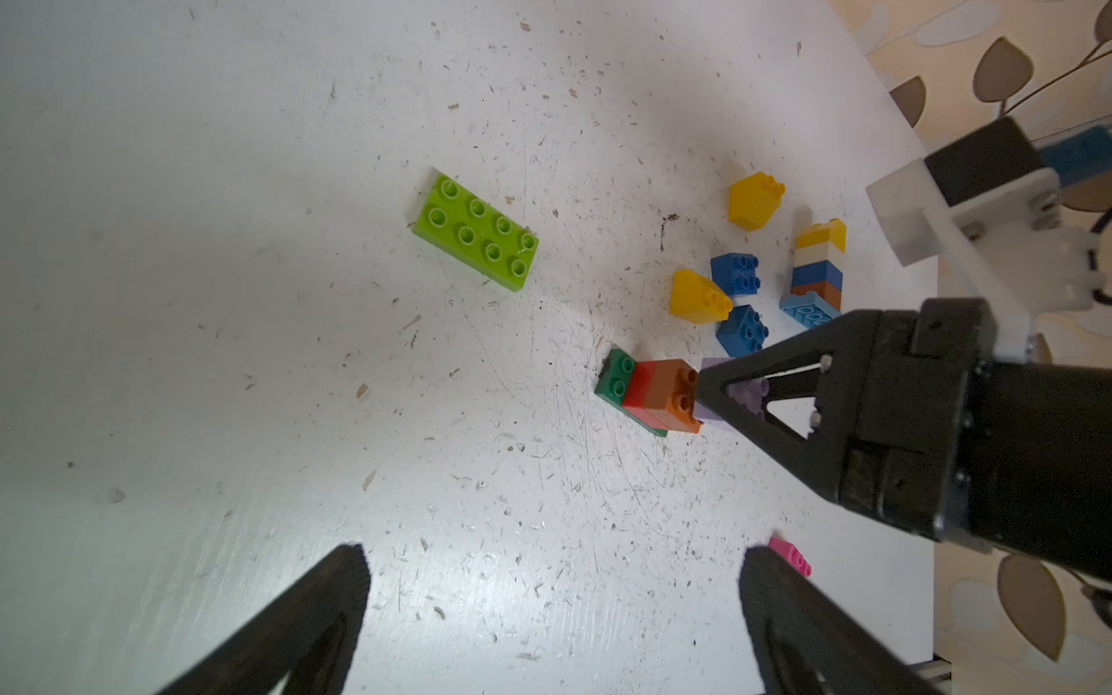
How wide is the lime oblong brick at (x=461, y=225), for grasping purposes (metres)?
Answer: 0.033 metres.
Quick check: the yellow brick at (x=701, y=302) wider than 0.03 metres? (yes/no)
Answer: Yes.
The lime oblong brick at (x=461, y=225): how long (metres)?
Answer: 0.062 metres.
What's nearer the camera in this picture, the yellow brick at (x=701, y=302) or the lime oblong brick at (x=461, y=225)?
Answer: The lime oblong brick.
